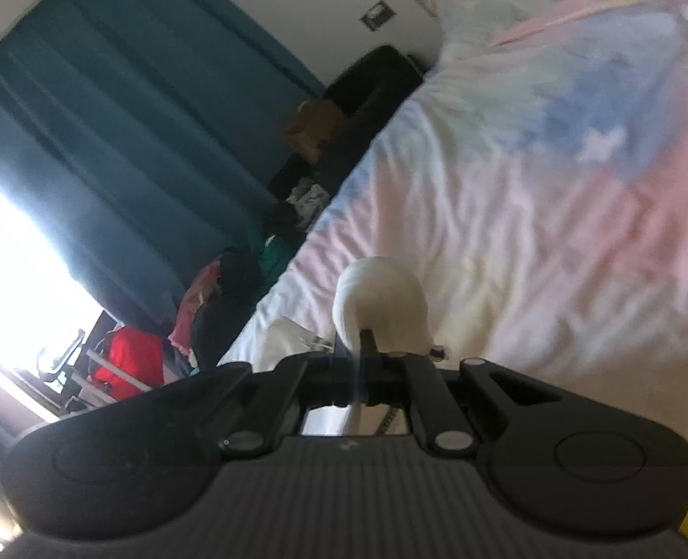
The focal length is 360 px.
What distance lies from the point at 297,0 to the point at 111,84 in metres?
0.961

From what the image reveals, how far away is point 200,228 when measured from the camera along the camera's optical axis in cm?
155.3

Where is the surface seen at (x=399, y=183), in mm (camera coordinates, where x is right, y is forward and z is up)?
(94, 589, 163)

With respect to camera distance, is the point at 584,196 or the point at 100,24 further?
the point at 100,24

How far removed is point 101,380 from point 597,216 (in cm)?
151.5

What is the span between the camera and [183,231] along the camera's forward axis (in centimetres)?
152.2

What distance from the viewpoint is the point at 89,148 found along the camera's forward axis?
49.78 inches

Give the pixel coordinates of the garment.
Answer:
(287, 339)

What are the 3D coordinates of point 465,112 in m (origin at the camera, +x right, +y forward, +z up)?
(0.220, 0.568, 0.298)

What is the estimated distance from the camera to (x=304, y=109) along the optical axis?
4.978 ft

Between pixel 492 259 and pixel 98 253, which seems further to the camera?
pixel 98 253

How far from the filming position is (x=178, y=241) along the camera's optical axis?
1.514 metres

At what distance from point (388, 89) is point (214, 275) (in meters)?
1.016

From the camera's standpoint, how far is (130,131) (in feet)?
4.405

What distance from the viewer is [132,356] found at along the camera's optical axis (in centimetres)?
122.7

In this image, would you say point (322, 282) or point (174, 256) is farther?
point (174, 256)

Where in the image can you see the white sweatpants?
[383, 301]

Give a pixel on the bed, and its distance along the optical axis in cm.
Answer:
(537, 224), 32.3 cm

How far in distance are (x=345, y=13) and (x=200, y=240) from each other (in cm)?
119.4

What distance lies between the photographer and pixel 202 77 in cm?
144.4
